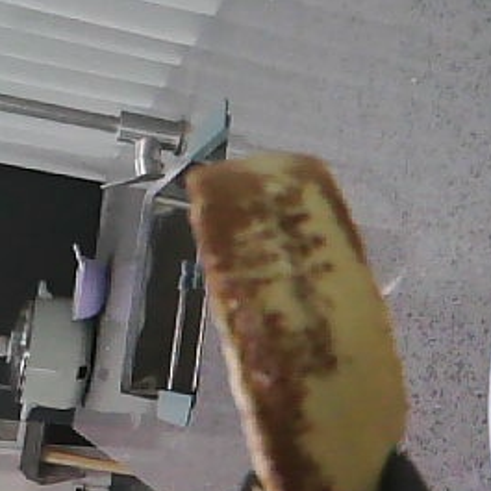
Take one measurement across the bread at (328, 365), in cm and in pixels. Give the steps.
Physical size: about 1.9 cm
Edges: (234, 390), (393, 348)
Size in the image = sqrt((393 - 234)^2 + (390 - 348)^2) = 164 px
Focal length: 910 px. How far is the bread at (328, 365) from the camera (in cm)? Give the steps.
Distance = focal length * physical size / size in the image = 910 * 1.9 / 164 = 10.5 cm
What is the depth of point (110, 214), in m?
1.917
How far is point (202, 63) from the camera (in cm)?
117.9
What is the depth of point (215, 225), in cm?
10.2
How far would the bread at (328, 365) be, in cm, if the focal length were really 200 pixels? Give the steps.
Distance = focal length * physical size / size in the image = 200 * 1.9 / 164 = 2.3 cm
